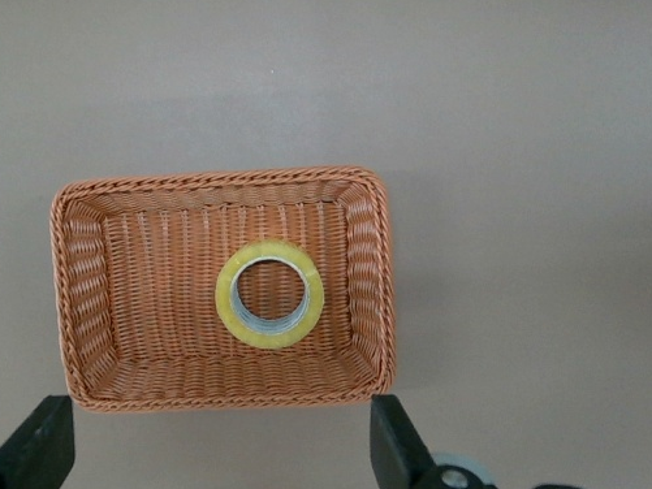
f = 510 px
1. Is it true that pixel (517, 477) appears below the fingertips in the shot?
yes
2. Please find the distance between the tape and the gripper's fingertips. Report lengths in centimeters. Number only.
35.8
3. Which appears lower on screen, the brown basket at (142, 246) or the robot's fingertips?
the robot's fingertips
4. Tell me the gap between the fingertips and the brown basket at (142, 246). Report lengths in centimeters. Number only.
42.0
